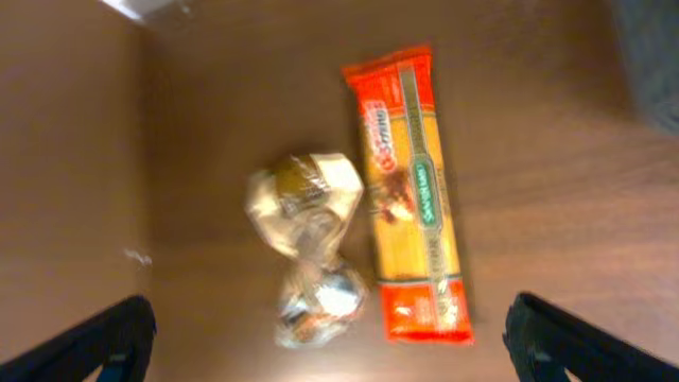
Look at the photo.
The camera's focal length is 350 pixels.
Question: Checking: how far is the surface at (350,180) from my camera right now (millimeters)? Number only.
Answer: 406

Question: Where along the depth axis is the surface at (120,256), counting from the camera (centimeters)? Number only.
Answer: 52.6

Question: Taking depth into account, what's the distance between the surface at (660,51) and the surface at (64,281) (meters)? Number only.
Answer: 0.727

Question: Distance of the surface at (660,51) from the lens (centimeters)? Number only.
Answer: 32.1

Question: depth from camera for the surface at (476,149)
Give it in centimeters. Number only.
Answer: 38.9

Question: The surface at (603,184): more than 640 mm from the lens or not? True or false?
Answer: false

